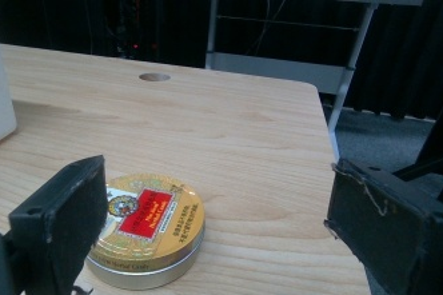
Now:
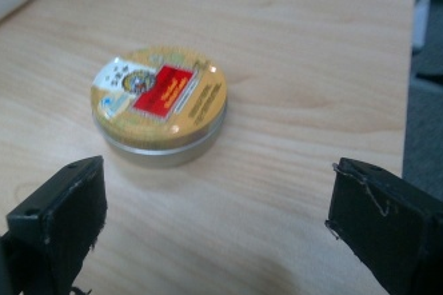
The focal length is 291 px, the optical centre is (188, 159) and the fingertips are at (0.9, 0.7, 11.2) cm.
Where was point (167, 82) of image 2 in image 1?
[149, 204]
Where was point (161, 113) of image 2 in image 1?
[147, 234]
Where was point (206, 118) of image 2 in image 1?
[189, 235]
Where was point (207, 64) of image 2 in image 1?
[182, 187]
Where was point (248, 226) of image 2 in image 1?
out of view
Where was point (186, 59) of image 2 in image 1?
[163, 183]
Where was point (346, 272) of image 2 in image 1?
out of view
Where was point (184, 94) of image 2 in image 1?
[166, 214]
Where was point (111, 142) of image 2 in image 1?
[98, 266]
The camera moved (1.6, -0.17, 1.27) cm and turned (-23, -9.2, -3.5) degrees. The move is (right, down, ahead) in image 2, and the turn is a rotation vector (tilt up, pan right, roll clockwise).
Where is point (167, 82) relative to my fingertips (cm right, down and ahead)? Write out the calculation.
In image 1: (149, 204)
Lens distortion: small
Without the rotation = (149, 204) rotated by (23, 9.2, 3.5) degrees = (197, 84)
Shift in x = 197 - 167 = 30 px
Pixels from centre = 197 - 188 = 9 px
Depth = (focal length * move right - pixels from centre * move ahead) / shift = (291 * 1.6 - 9 * 1.27) / 30 = (465.6 - 11.43) / 30 = 454.17 / 30 = 15.1 cm
Right of the camera = (x - centre x) * depth / focal length = (167 - 188) * 15.1 / 291 = -1.1 cm
Down from the camera = (y - centre y) * depth / focal length = (82 - 159) * 15.1 / 291 = -4.0 cm
Offset = (right, down, depth) - fingertips = (-1.1, -4.0, 15.1) - (0.9, 0.7, 11.2) = (-2.0, -4.7, 3.9) cm
Between the fingers? no
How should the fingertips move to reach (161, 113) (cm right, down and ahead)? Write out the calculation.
In image 1: (147, 234)
Lens distortion: small
Without the rotation = (147, 234) rotated by (23, 9.2, 3.5) degrees = (194, 114)
Shift in x = 194 - 161 = 33 px
Pixels from centre = 194 - 188 = 6 px
Depth = (focal length * move right - pixels from centre * move ahead) / shift = (291 * 1.6 - 6 * 1.27) / 33 = (465.6 - 7.62) / 33 = 457.98 / 33 = 13.9 cm
Right of the camera = (x - centre x) * depth / focal length = (161 - 188) * 13.9 / 291 = -1.3 cm
Down from the camera = (y - centre y) * depth / focal length = (113 - 159) * 13.9 / 291 = -2.2 cm
Offset = (right, down, depth) - fingertips = (-1.3, -2.2, 13.9) - (0.9, 0.7, 11.2) = (-2.2, -2.9, 2.7) cm
Between the fingers? no
